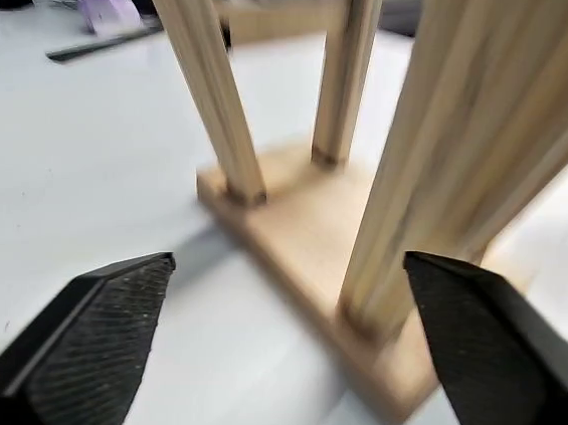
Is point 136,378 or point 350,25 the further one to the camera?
point 350,25

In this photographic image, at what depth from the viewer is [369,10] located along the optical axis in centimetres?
22.8

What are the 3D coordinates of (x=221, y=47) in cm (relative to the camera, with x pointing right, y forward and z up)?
(-3.7, 18.8, 9.6)

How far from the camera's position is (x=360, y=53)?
0.817 feet

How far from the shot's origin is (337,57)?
0.253m

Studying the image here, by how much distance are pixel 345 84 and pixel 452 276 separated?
0.225 metres

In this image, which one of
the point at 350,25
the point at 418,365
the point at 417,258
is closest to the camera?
the point at 417,258

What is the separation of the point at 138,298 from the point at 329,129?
251 millimetres

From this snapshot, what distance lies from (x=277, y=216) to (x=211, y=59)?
0.388ft

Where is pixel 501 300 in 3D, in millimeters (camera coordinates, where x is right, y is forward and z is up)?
(44, 61, -18)

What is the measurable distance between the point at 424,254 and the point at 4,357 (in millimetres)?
102

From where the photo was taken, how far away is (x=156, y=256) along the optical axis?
0.092m

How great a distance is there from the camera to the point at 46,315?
58 millimetres

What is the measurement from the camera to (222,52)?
190 mm

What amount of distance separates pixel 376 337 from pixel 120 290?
0.479 ft

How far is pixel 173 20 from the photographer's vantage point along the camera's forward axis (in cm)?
18.0

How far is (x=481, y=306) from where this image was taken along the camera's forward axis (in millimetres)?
63

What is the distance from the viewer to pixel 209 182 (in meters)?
0.277

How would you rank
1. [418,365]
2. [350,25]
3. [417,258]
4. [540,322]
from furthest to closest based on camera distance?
[350,25], [418,365], [417,258], [540,322]

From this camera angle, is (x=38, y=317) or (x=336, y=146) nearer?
(x=38, y=317)

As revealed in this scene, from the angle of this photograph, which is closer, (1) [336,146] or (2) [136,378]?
(2) [136,378]

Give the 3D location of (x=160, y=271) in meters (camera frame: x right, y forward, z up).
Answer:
(-0.038, 0.090, -0.018)
